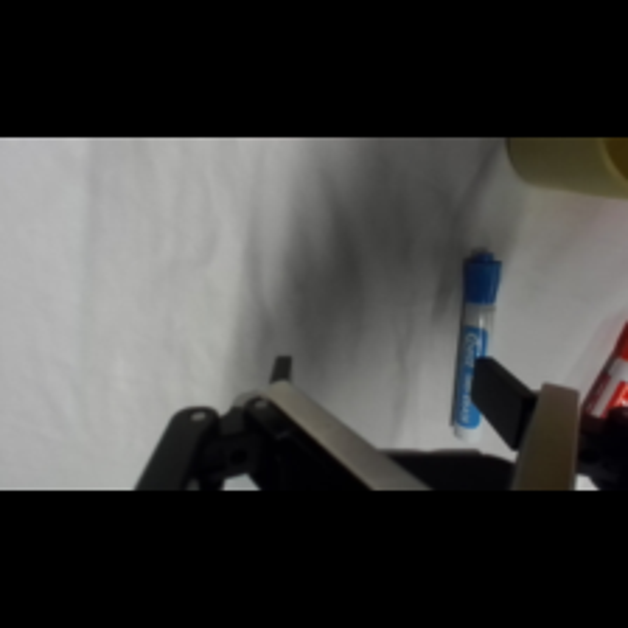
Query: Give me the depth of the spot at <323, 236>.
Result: It's roughly 21 centimetres from the lens.
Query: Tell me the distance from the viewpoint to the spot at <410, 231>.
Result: Estimated at 21 centimetres.
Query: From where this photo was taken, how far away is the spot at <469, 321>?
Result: Close to 21 centimetres.
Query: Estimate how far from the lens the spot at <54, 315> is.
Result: Looks like 23 centimetres.
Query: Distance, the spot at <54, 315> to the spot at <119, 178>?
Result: Approximately 11 centimetres.
